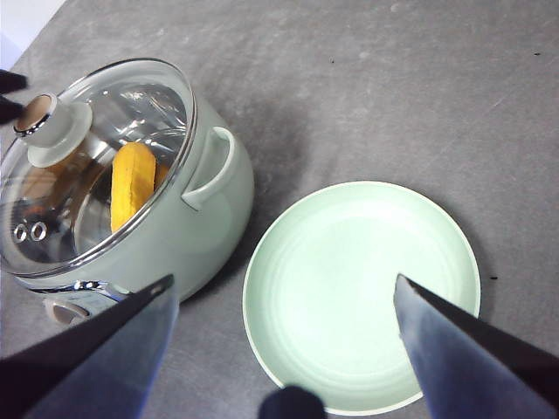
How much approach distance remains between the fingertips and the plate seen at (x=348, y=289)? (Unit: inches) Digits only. 7.4
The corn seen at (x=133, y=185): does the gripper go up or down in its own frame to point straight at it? down
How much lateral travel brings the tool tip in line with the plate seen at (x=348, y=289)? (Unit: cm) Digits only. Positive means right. +5.7
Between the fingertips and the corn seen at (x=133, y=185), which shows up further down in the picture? the fingertips
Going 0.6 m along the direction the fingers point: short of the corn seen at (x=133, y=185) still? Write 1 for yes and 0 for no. 0
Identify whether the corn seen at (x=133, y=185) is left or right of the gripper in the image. left
